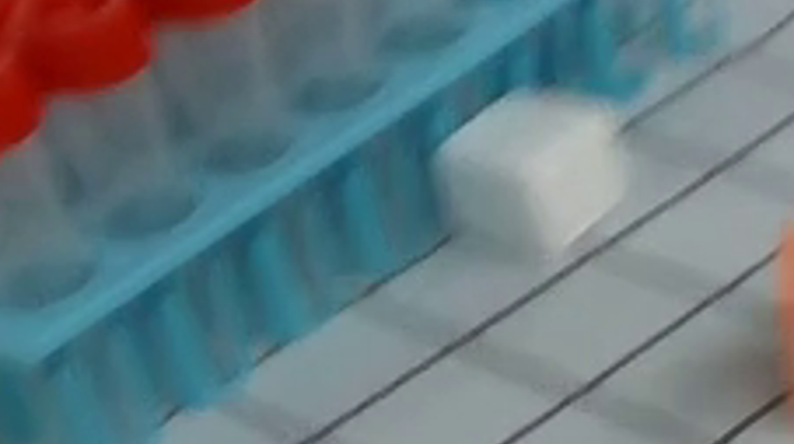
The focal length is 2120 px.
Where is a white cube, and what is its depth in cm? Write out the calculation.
Location: (529, 173)
Edges: (438, 176), (624, 176)
Span in the image = 624 − 438 = 186 px
Actual span ≈ 5.0 cm
Depth = focal length × actual span / span in the image = 2120 × 5.0 / 186 = 57.0 cm
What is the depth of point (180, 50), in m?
0.492
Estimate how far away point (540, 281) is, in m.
0.551
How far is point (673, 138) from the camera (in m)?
0.605
